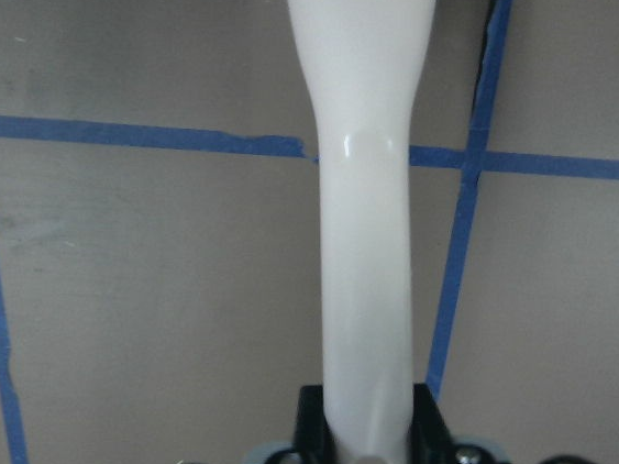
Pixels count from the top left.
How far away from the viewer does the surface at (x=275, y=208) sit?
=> Depth: 0.25 meters.
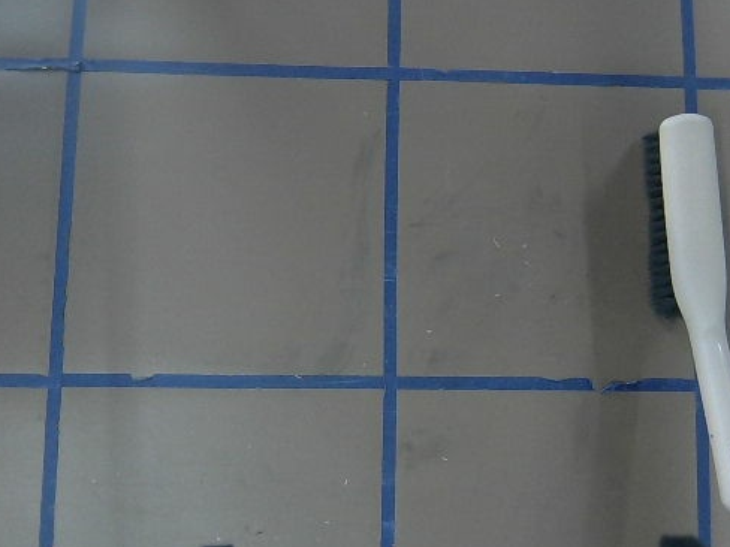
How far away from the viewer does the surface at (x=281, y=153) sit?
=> Depth: 0.53 meters.
